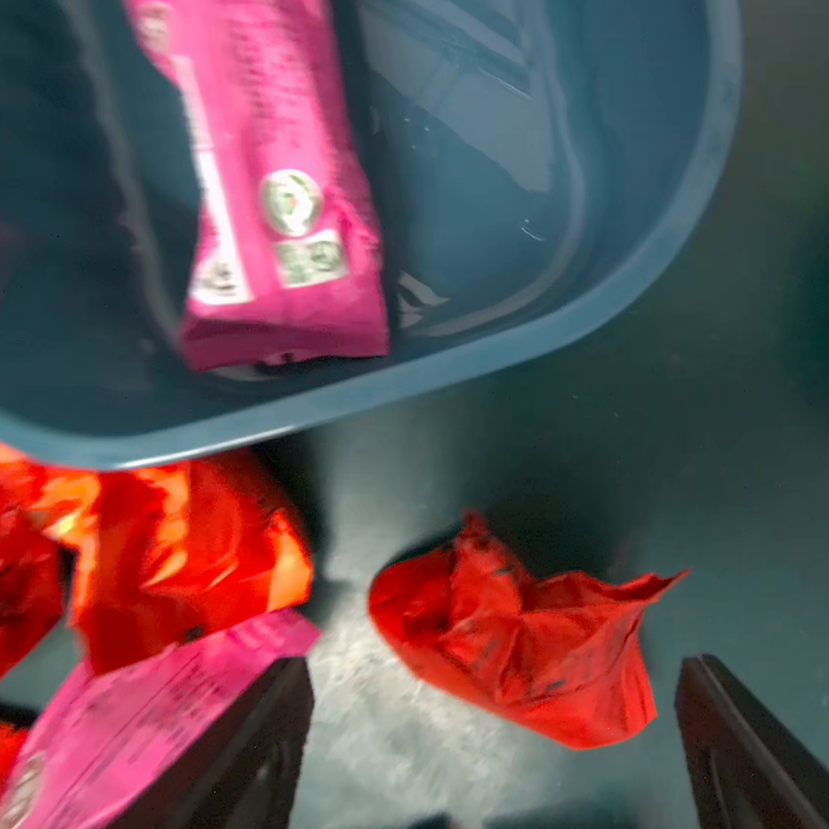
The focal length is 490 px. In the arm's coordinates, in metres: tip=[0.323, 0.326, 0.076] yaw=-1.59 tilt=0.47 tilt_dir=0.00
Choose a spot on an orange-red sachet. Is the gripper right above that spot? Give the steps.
Orange-red sachet: pixel (525, 646)
Going straight down, the gripper lands at: (490, 664)
Gap right in the picture ≈ 0.008 m
Gap up in the picture ≈ 0.003 m
Picture right, in the arm's axes = (cos(yaw), sin(yaw)) = (cos(-1.59), sin(-1.59)) = (-0.019, -1.000)
Picture up, in the arm's axes = (-sin(yaw), cos(yaw)) = (1.000, -0.019)
Move = gap right × picture right + gap up × picture up = 0.008 × (-0.019, -1.000) + 0.003 × (1.000, -0.019) = (0.003, -0.008) m
Goal = tip + move = (0.323, 0.326) + (0.003, -0.008) = (0.326, 0.318) m
Length of the move = √(0.003² + (-0.008)²) = 0.009 m
Lined up (within 0.02 m)? 0.009 < 0.02, so yes
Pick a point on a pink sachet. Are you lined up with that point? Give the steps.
Pink sachet: pixel (284, 294)
Going straight down, the gripper lands at: (490, 664)
Gap right in the picture ≈ -0.053 m
Gap up in the picture ≈ 0.081 m
Picture right, in the arm's axes = (cos(yaw), sin(yaw)) = (cos(-1.59), sin(-1.59)) = (-0.019, -1.000)
Picture up, in the arm's axes = (-sin(yaw), cos(yaw)) = (1.000, -0.019)
Move = gap right × picture right + gap up × picture up = -0.053 × (-0.019, -1.000) + 0.081 × (1.000, -0.019) = (0.082, 0.051) m
Goal = tip + move = (0.323, 0.326) + (0.082, 0.051) = (0.405, 0.377) m
Length of the move = √(0.082² + 0.051²) = 0.097 m
Lined up (within 0.02 m)? 0.097 ≥ 0.02, so no
